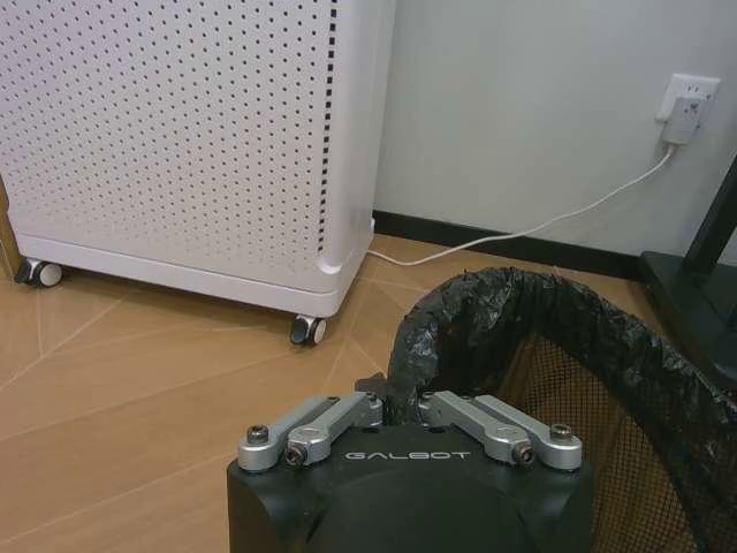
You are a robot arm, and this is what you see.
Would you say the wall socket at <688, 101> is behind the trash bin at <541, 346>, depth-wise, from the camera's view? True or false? true
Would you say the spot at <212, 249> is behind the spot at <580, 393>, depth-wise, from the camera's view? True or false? true
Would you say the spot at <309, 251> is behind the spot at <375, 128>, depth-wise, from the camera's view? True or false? false
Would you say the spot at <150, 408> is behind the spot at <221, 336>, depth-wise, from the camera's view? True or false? false
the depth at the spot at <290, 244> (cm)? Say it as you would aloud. sixty-five centimetres
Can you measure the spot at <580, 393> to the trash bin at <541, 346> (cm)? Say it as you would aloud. four centimetres
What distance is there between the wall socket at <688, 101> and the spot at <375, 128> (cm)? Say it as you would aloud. sixty centimetres
